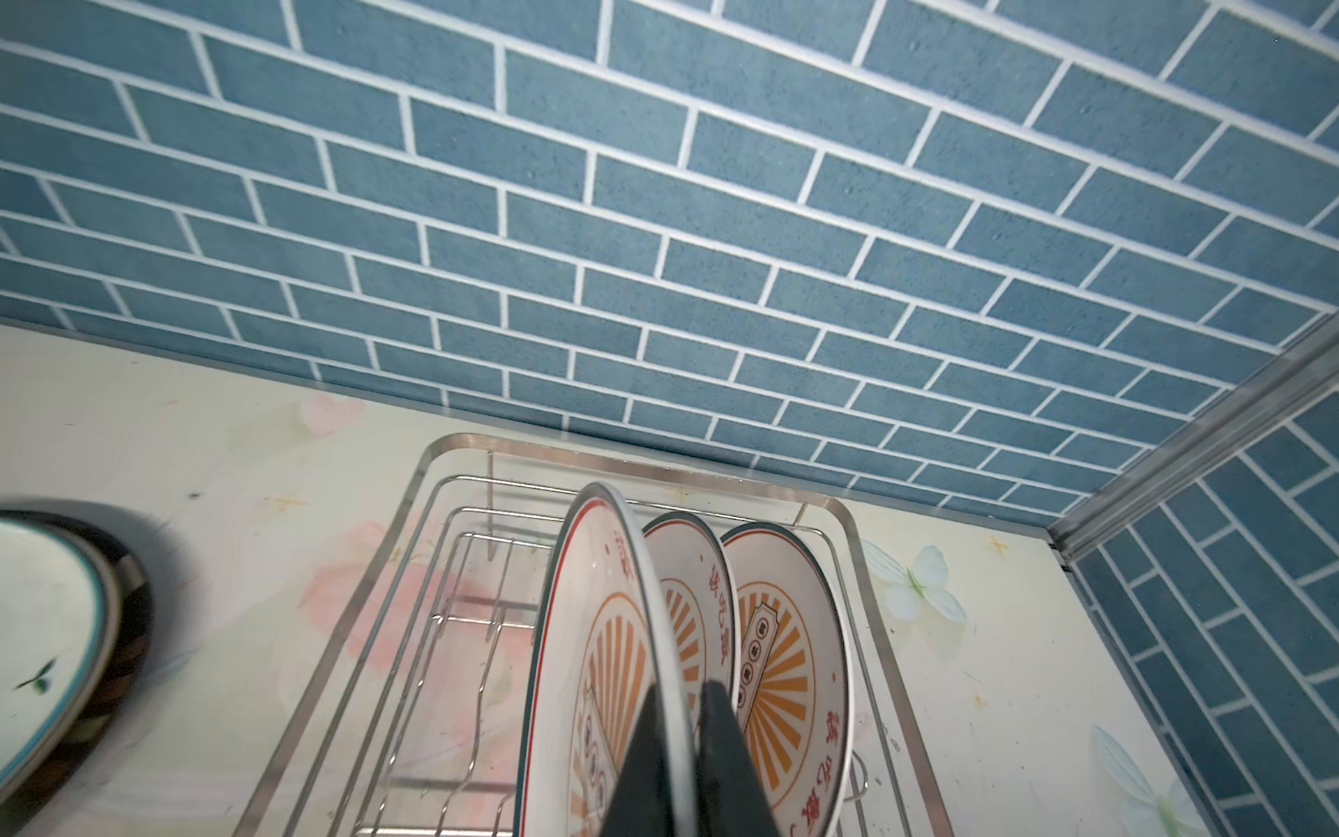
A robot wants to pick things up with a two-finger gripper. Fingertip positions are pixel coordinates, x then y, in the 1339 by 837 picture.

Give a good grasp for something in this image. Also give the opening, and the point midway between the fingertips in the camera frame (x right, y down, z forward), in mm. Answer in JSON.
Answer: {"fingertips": [[587, 509], [593, 449]], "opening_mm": 56, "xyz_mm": [-70, 29, 364]}

